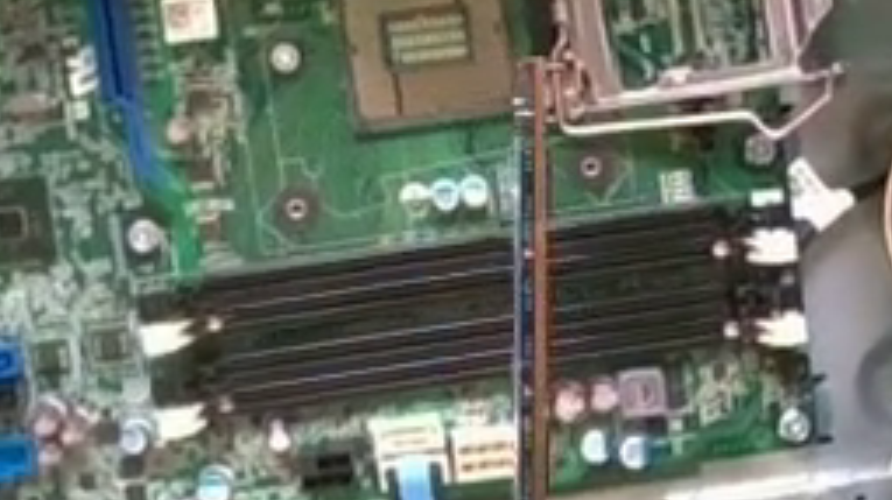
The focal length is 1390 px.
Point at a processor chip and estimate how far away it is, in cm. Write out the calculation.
Location: (425, 26)
Opposite edges: (346, 51), (506, 30)
Size in the image = √((506 − 346)² + (51 − 30)²) = 161 px
Physical size ≈ 4.0 cm
Depth = focal length × physical size / size in the image = 1390 × 4.0 / 161 = 34.5 cm
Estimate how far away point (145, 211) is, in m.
0.35
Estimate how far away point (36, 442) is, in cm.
34.8
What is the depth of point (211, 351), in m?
0.34
